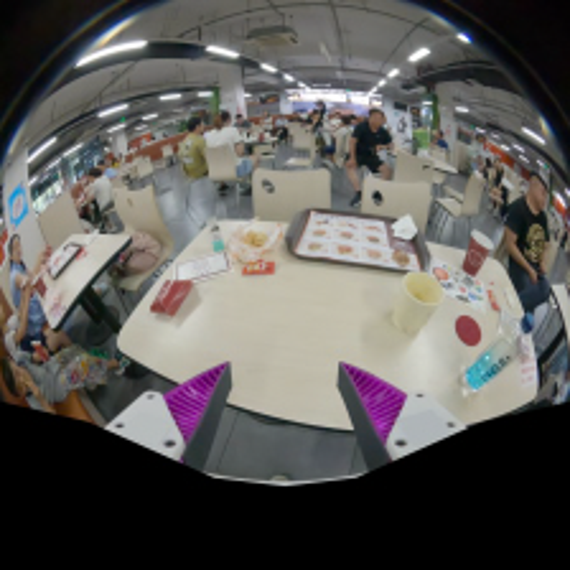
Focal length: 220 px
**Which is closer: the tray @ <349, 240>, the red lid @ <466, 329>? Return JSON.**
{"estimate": "red lid"}

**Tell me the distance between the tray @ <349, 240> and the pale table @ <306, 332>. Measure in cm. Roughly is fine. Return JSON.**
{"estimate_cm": 34}

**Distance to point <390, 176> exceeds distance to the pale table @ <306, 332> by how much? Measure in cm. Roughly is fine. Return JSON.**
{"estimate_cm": 117}

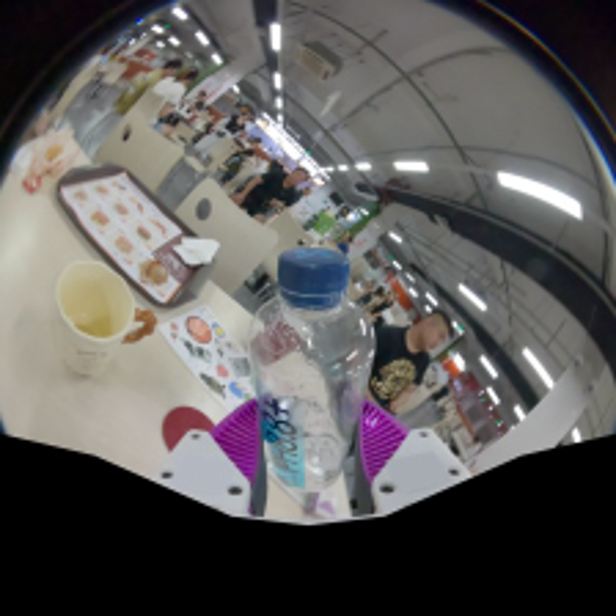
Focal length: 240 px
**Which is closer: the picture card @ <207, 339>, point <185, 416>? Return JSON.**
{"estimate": "point <185, 416>"}

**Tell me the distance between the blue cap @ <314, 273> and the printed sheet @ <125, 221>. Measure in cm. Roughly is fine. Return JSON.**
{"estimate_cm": 48}

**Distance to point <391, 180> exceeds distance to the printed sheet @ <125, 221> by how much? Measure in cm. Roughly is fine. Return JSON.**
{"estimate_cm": 532}

